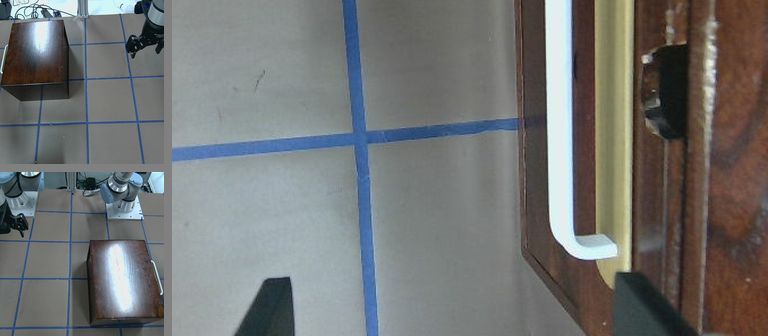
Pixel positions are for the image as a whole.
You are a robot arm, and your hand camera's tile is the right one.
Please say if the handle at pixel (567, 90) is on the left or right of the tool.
right
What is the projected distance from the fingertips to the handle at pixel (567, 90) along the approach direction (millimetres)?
105
